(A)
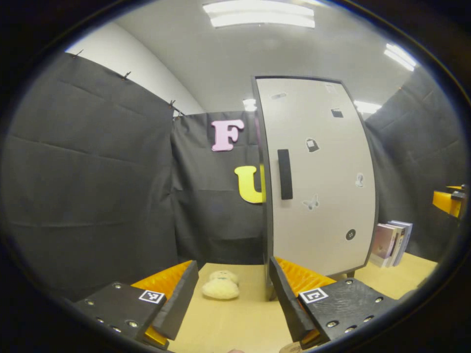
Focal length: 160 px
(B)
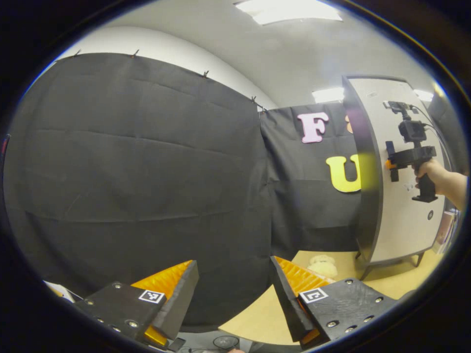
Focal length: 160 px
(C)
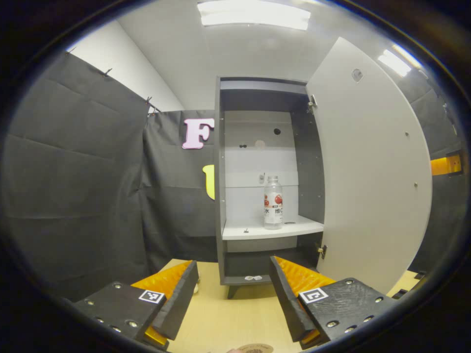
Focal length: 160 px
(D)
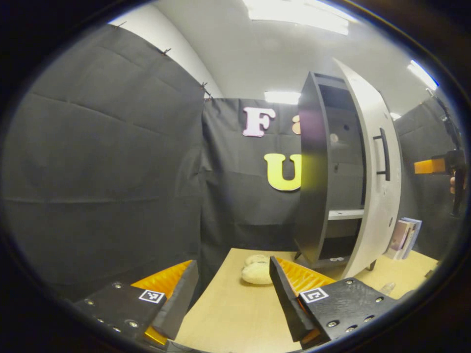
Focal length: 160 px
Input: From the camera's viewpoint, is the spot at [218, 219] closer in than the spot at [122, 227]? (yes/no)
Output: No.
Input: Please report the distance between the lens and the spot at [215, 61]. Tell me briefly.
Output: Its depth is about 2.277 meters.
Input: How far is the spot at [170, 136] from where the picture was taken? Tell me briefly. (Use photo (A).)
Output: It's 1.616 meters away.
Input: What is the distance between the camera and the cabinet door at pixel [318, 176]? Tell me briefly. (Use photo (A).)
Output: The camera is 0.492 meters from the cabinet door at pixel [318, 176].
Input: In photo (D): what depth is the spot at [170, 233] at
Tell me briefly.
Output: Close to 1.062 meters.
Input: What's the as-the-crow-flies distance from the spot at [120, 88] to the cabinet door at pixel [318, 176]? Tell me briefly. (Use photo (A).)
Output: 1.532 meters or so.
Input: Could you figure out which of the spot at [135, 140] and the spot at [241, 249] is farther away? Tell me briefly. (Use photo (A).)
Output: the spot at [241, 249]
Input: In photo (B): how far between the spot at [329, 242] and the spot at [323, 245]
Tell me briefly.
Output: I'd say 0.063 meters.
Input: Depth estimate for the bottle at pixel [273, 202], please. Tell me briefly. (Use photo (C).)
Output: I'd estimate 0.563 meters.
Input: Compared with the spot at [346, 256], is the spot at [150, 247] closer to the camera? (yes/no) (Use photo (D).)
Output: No.
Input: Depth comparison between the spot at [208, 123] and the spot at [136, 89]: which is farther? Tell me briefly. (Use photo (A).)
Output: The spot at [208, 123] is farther.
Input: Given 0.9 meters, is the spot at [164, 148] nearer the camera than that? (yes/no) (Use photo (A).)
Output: No.
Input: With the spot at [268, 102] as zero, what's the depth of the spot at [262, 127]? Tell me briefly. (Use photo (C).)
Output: By about 0.164 meters.
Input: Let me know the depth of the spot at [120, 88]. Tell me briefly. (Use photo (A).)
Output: About 0.833 meters.
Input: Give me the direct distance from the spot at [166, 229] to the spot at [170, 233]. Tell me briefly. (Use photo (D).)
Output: That's roughly 0.054 meters.
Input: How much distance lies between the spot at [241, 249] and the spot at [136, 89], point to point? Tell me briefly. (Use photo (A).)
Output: About 1.971 meters.
